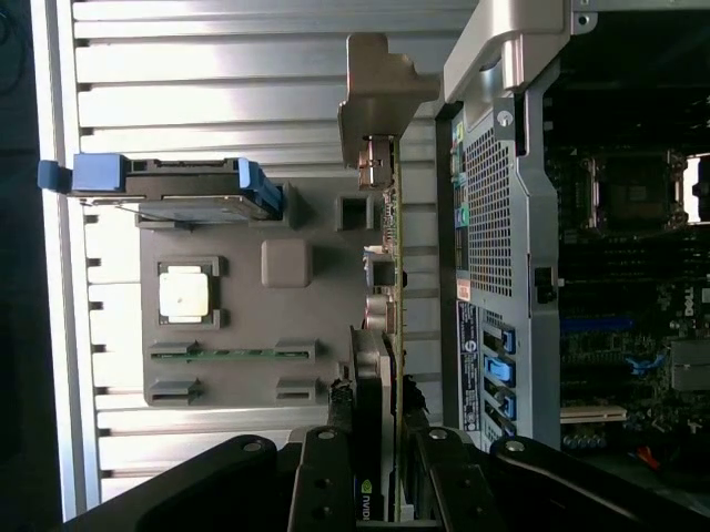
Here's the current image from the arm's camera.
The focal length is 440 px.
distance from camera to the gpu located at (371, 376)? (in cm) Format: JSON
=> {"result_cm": 13.5}
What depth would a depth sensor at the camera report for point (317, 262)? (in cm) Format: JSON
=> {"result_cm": 40.0}
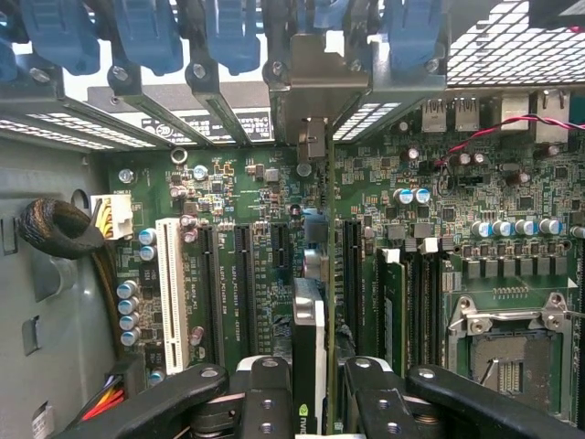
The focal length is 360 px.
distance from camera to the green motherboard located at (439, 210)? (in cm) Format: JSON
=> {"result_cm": 20.8}
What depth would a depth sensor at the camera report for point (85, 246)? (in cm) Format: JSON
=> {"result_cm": 15.5}
